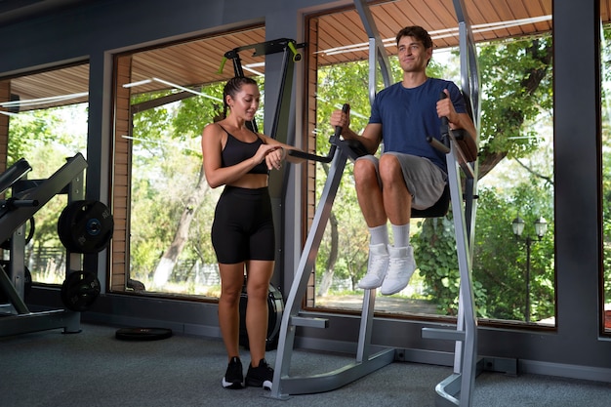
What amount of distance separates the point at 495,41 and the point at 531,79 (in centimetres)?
37

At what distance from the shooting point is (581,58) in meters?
3.57

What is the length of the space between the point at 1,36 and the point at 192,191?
3403 mm

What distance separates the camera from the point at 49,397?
2.96 meters

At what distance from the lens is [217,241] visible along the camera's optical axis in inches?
125

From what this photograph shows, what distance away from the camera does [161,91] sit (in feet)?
18.0

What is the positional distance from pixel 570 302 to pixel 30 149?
5.53 metres

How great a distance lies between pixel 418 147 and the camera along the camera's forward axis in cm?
296

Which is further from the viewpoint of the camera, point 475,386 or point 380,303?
point 380,303

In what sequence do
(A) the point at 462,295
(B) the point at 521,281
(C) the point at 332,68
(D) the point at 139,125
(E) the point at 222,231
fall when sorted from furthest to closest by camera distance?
1. (D) the point at 139,125
2. (C) the point at 332,68
3. (B) the point at 521,281
4. (E) the point at 222,231
5. (A) the point at 462,295

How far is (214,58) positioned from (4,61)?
9.52 feet

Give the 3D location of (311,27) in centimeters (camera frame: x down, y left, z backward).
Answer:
(-140, -5, -467)

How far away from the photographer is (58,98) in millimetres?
6195

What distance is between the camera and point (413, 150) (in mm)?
2975

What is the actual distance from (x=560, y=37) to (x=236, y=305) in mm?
2572

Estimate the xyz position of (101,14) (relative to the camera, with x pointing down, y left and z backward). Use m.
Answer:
(-1.87, 2.01, -5.79)

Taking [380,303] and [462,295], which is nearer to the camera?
[462,295]

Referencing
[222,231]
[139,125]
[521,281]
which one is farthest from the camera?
[139,125]

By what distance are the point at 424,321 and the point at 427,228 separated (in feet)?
2.10

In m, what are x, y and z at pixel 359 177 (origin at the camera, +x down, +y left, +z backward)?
(-0.13, -0.27, -2.87)

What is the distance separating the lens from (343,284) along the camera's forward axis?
4.38 meters

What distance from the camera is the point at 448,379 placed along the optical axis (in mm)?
2994
